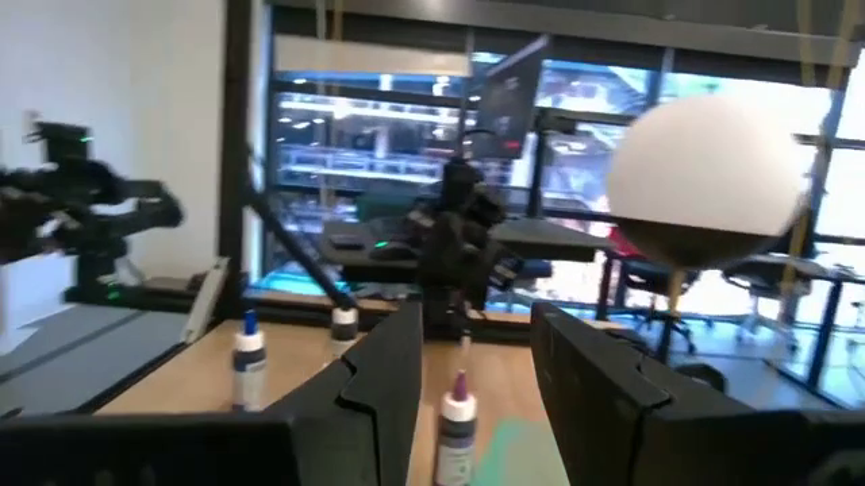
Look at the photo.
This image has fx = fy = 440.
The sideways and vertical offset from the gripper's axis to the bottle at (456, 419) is 0.1 in right and 8.2 in down.
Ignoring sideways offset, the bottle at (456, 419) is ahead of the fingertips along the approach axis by 7.6 in.
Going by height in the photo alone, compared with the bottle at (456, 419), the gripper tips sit higher.
